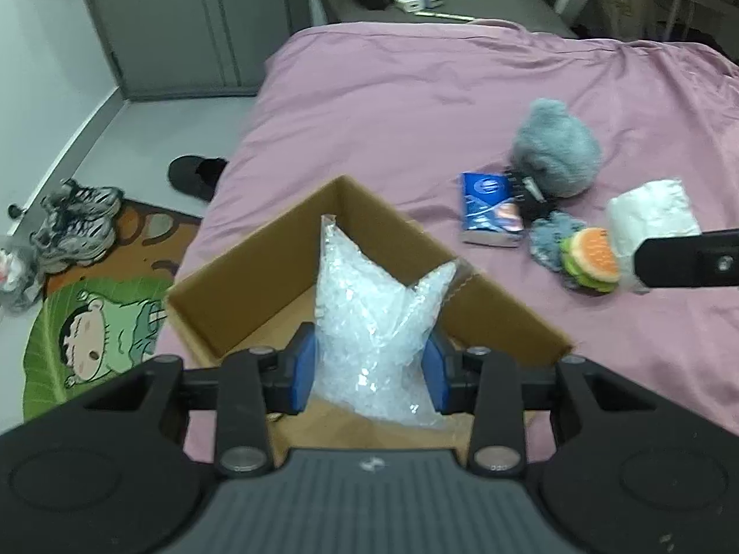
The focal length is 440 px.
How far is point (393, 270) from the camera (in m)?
0.335
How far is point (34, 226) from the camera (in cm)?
93.5
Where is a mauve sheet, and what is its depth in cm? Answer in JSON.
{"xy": [394, 107], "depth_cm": 50.1}
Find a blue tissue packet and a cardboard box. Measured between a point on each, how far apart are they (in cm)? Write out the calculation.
Blue tissue packet: pixel (491, 214), depth ~ 37.8 cm
Cardboard box: pixel (255, 293), depth ~ 31.2 cm
Offset in the image plane ~ 20.3 cm
Depth offset = 37.8 - 31.2 = 6.6 cm
Total distance = sqrt(offset in the image plane**2 + depth offset**2) = sqrt(20.3**2 + 6.6**2) = 21.3 cm
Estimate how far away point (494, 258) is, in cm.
37.4
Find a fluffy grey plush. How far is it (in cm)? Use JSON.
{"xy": [556, 148], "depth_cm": 36.4}
